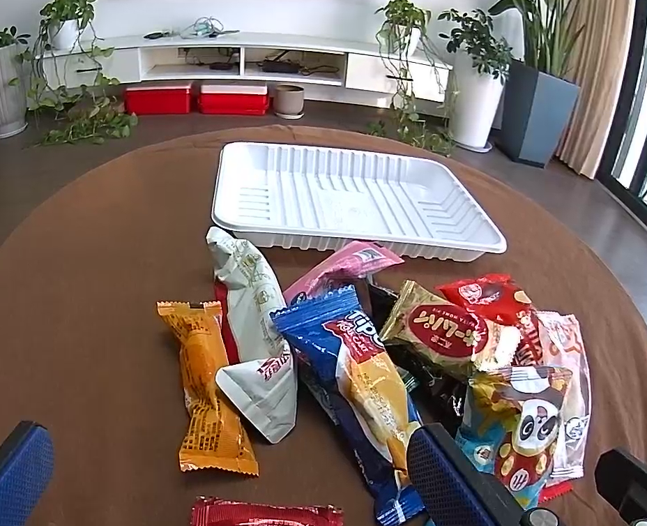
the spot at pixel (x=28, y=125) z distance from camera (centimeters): 178
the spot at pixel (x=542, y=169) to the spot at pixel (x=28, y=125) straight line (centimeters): 292
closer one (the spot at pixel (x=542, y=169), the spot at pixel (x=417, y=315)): spot at pixel (x=417, y=315)
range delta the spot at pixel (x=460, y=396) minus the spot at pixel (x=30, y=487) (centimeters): 20
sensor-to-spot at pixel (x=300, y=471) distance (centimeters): 23
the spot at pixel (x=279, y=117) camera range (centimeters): 213
